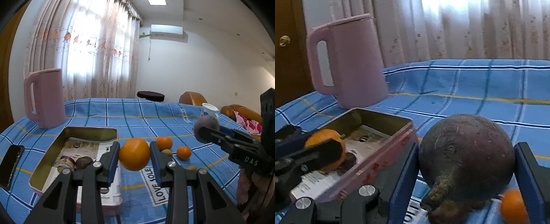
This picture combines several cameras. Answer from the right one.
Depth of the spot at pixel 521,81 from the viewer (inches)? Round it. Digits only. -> 16
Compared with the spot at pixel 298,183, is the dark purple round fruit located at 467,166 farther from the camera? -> no
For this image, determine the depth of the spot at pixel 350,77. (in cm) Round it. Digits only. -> 52
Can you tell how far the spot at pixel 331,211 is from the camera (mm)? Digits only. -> 78
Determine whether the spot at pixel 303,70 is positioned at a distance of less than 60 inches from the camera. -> yes
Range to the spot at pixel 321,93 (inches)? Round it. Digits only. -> 20
